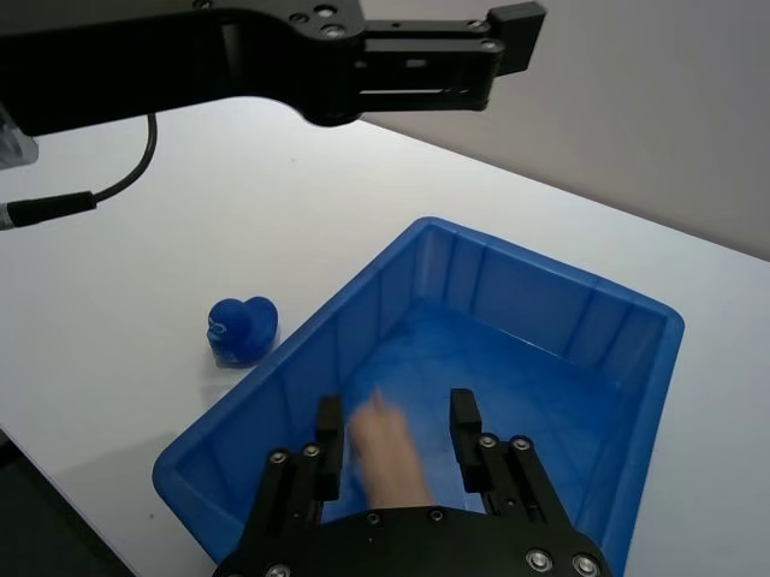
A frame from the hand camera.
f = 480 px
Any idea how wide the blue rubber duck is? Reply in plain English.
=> 4.6 centimetres
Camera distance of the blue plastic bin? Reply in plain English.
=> I'd say 33.2 centimetres.
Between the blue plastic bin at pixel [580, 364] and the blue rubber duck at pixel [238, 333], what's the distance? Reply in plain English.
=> ~23.6 centimetres
